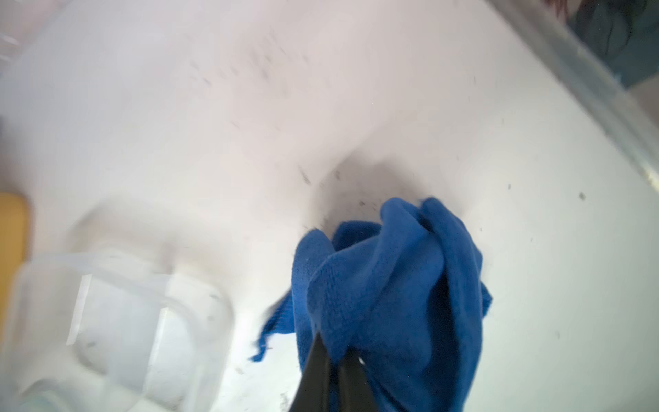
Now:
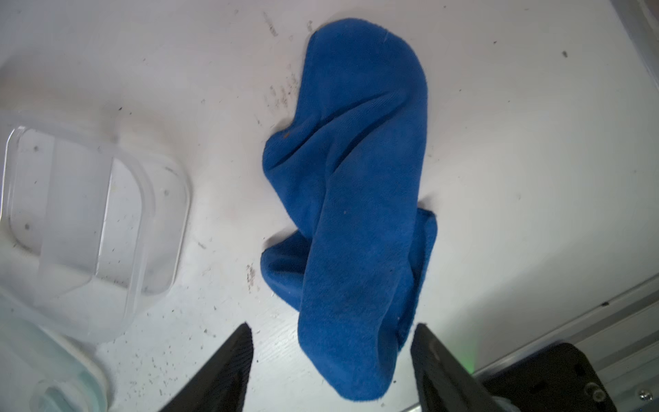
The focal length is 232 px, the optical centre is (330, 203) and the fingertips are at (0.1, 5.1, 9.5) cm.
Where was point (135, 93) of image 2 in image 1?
[190, 230]
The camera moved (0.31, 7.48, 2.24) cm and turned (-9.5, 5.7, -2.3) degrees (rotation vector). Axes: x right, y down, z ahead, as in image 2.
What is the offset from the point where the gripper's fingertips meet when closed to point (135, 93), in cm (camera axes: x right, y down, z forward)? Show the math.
Same point in image 1: (190, 230)
Lens distortion: small, but non-square pixels can throw off triangulation
Depth by eye ≈ 21.2 cm
Right of the camera ≈ -17.9 cm
Down from the camera ≈ -9.5 cm
From the fingertips = (right, down, depth) − fingertips = (-17.9, -9.5, 21.2) − (0.1, 5.1, 9.5) = (-18.0, -14.6, 11.7) cm
Between the fingers? no
